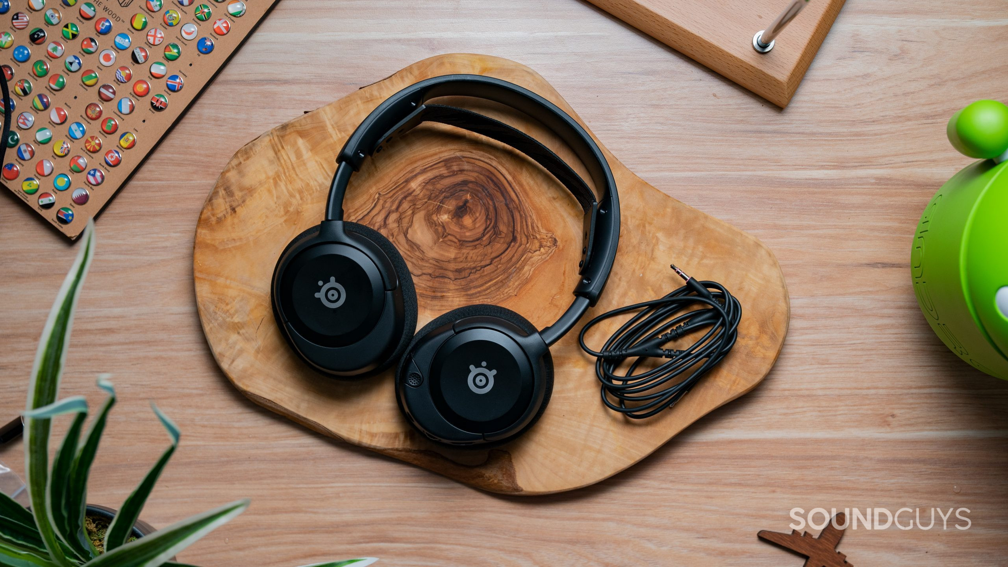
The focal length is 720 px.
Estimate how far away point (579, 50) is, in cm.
48.2
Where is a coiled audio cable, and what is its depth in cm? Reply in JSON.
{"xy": [653, 343], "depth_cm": 43.0}
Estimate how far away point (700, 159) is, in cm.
47.5
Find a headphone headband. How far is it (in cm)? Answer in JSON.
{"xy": [529, 105], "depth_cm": 42.8}
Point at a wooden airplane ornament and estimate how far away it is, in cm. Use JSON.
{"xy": [814, 545], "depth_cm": 45.0}
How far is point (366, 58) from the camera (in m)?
0.477
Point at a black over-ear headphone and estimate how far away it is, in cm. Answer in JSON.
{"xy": [380, 296], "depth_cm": 40.0}
